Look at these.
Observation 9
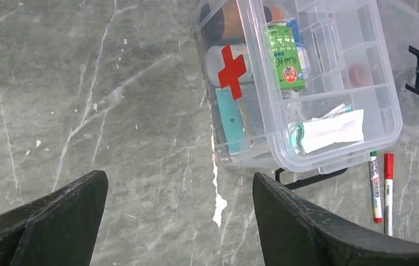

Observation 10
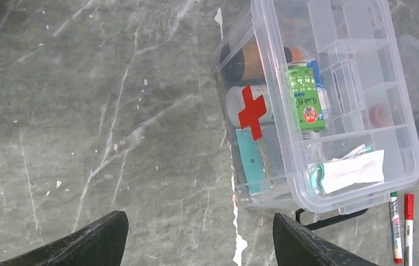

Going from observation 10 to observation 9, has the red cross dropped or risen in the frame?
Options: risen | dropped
risen
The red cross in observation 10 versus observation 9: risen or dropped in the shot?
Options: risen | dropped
dropped
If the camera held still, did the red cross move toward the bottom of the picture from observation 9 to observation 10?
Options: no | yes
yes
